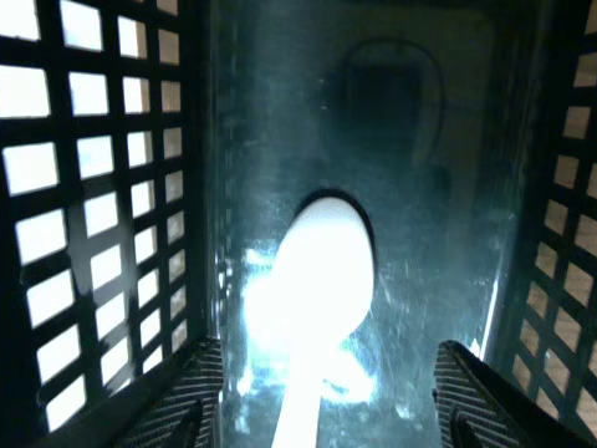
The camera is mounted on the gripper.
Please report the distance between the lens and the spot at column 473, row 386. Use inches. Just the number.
3.1
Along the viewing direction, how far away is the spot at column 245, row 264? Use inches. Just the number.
5.6
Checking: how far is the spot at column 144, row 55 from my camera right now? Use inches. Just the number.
4.0
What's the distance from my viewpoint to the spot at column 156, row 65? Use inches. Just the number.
4.2
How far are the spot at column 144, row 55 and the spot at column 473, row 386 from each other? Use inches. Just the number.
4.2
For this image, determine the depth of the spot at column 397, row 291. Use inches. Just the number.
5.4
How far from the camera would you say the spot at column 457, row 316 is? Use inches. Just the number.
5.3
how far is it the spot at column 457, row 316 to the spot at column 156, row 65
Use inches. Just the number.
4.7
